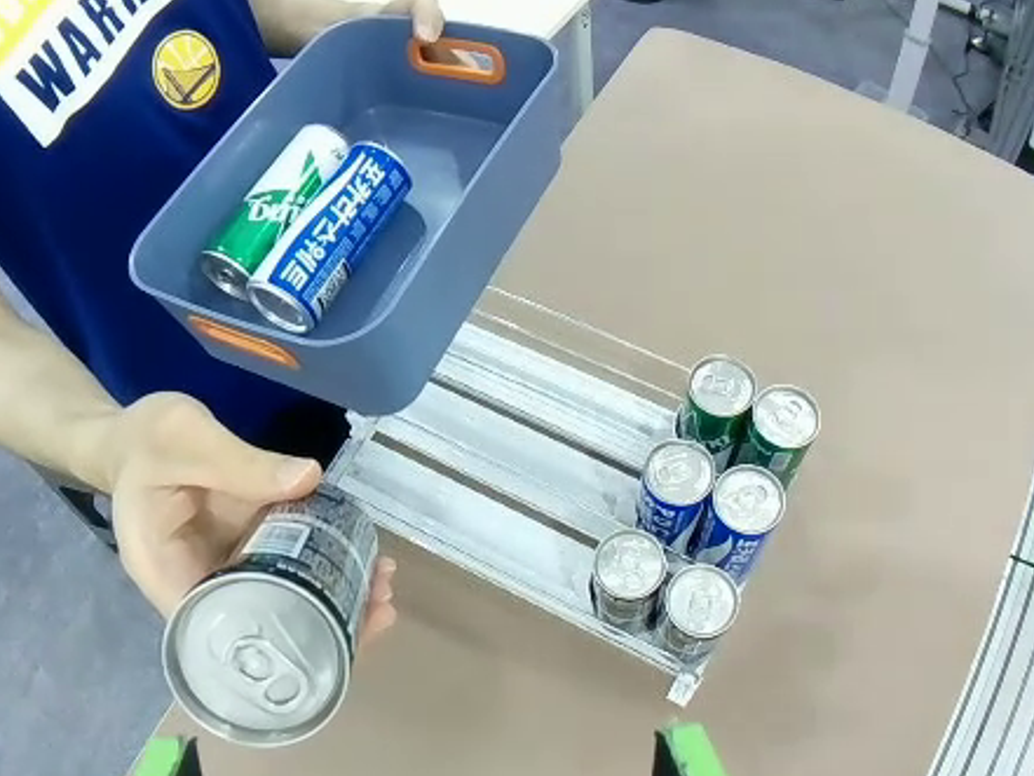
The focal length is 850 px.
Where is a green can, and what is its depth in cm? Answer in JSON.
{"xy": [315, 155], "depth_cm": 55.9}
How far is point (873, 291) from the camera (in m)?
0.76
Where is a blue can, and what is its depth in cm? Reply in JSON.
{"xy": [298, 280], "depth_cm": 52.2}
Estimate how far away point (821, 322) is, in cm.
75.6
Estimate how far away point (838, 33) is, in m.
2.10
